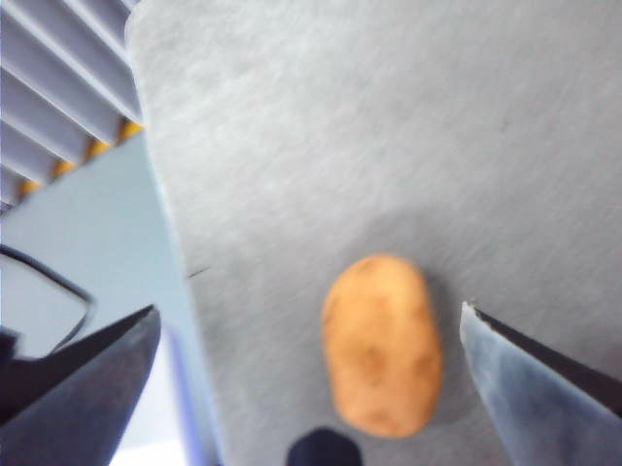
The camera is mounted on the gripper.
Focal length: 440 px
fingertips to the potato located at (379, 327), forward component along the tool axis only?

73 mm

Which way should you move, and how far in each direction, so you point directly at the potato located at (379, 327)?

Right by 31 mm, then down by 52 mm

